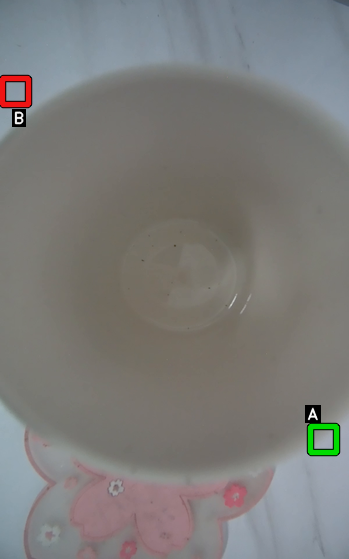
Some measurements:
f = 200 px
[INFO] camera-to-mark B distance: 13.1 centimetres
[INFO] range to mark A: 14.1 centimetres
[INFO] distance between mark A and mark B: 31.3 centimetres
